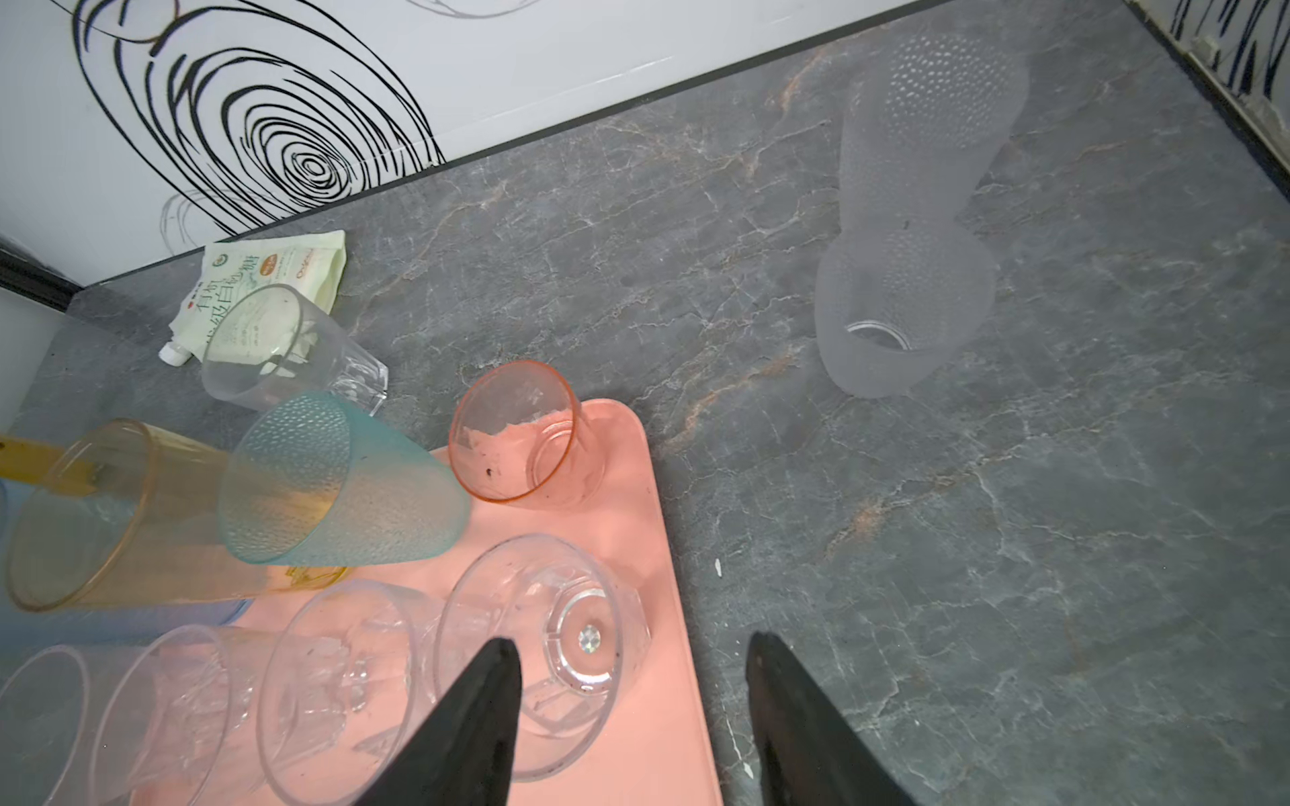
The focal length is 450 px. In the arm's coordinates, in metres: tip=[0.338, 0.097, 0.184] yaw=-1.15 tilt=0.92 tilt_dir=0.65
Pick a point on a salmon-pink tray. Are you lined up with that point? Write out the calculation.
Salmon-pink tray: pixel (647, 762)
Spot straight below the gripper: (719, 632)
Gap right in the image ≈ -0.041 m
Gap up in the image ≈ -0.057 m
Image right, in the arm's axes = (cos(yaw), sin(yaw)) = (cos(-1.15), sin(-1.15)) = (0.408, -0.913)
Image up, in the arm's axes = (-sin(yaw), cos(yaw)) = (0.913, 0.408)
Move = gap right × image right + gap up × image up = -0.041 × (0.408, -0.913) + (-0.057) × (0.913, 0.408) = (-0.069, 0.014) m
Goal = tip + move = (0.338, 0.097) + (-0.069, 0.014) = (0.269, 0.111) m
Distance to move = √((-0.069)² + 0.014²) = 0.070 m
Lined up (within 0.02 m)? 0.070 ≥ 0.02, so no
